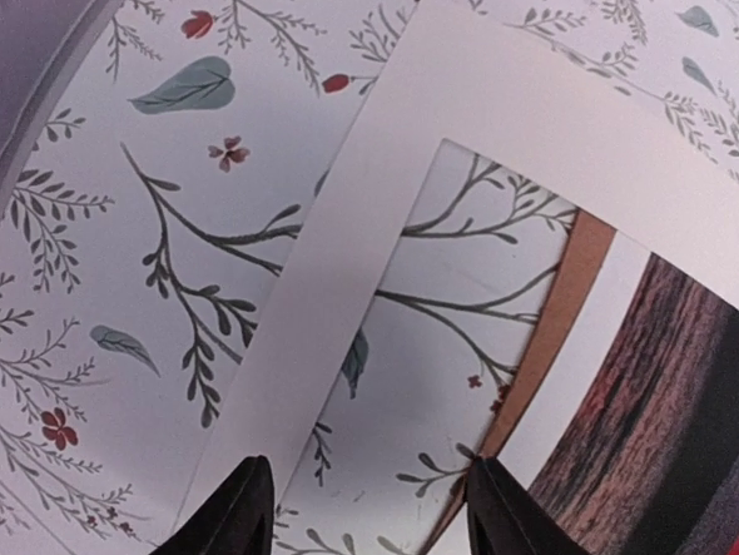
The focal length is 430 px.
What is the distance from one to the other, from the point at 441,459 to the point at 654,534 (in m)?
0.100

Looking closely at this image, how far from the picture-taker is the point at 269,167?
0.379ft

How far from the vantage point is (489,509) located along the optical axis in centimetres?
7.9

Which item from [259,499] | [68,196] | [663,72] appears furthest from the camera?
[663,72]

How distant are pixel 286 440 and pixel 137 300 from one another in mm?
58

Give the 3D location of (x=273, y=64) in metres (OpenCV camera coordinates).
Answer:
(-0.029, -0.065, 0.117)

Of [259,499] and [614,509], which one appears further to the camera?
[614,509]

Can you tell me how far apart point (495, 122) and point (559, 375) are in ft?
0.262

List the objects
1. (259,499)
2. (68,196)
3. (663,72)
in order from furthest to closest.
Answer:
(663,72) > (68,196) > (259,499)

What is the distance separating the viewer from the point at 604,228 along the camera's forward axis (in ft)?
0.403

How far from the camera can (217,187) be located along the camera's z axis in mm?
114

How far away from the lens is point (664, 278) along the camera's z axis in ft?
0.407

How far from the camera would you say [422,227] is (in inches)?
4.66

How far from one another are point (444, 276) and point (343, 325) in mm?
31

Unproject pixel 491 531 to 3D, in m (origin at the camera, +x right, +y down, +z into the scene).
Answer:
(0.026, 0.054, 0.077)

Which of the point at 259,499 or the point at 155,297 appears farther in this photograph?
the point at 155,297

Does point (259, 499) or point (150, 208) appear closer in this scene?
point (259, 499)

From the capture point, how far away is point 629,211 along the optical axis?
0.408 feet

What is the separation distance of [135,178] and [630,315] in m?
0.161

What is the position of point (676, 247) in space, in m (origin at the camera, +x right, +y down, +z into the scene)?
(0.110, -0.010, 0.125)

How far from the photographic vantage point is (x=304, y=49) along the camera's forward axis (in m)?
0.118

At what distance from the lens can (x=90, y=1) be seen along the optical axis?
0.370 feet

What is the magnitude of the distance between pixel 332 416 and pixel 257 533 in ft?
0.129
